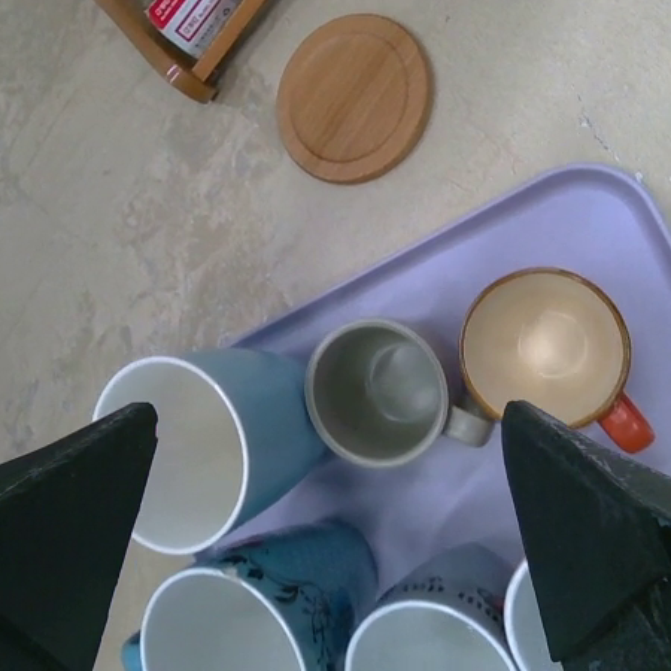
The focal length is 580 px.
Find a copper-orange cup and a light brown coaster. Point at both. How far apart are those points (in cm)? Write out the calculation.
Copper-orange cup: pixel (546, 339), depth ~ 26.8 cm
Light brown coaster: pixel (354, 105), depth ~ 31.0 cm
Offset across the image ~ 15.3 cm
Depth offset = 31.0 - 26.8 = 4.2 cm
Total distance = sqrt(offset across the image**2 + depth offset**2) = sqrt(15.3**2 + 4.2**2) = 15.9 cm
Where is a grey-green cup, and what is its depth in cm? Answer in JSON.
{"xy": [379, 391], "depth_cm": 30.1}
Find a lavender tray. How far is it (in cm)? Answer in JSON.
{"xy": [585, 219], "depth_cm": 26.7}
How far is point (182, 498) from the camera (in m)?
0.271
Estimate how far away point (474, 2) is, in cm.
28.9
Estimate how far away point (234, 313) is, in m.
0.350
